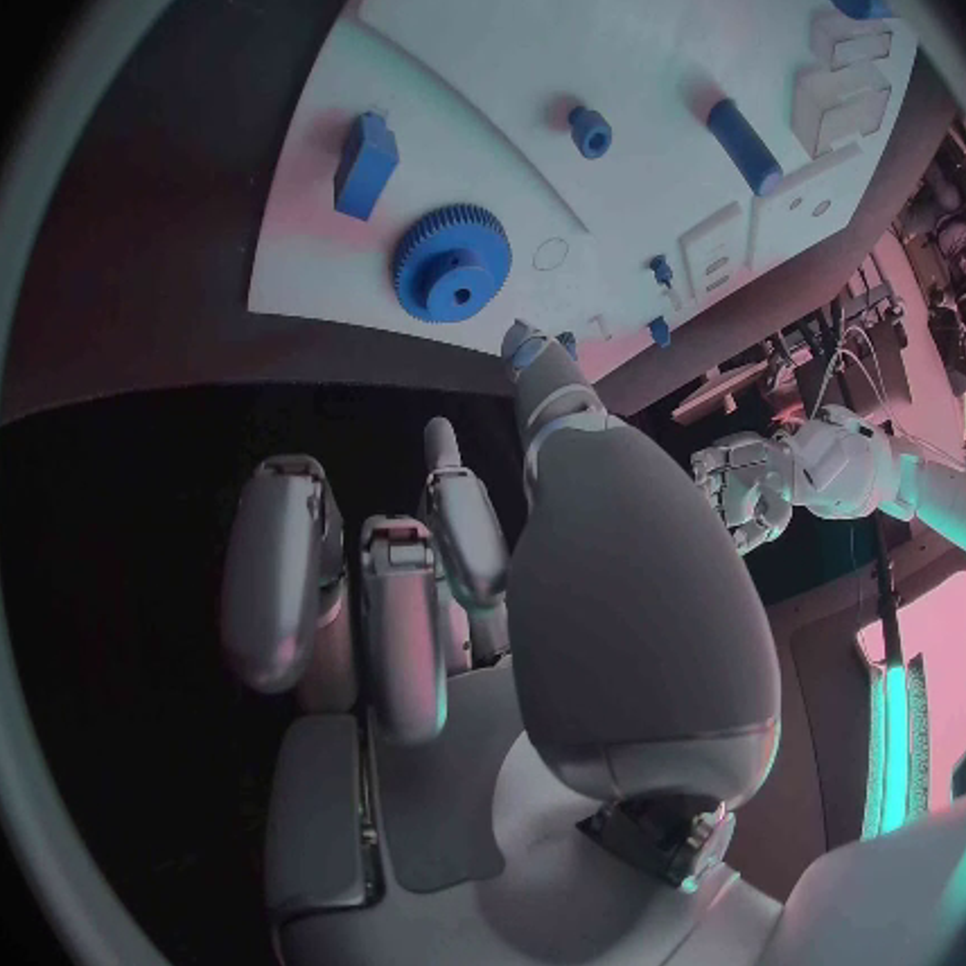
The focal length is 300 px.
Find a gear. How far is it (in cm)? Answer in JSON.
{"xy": [452, 262], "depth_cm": 12.2}
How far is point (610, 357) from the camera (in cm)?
35.5
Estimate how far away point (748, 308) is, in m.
0.34
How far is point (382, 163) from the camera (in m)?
0.06
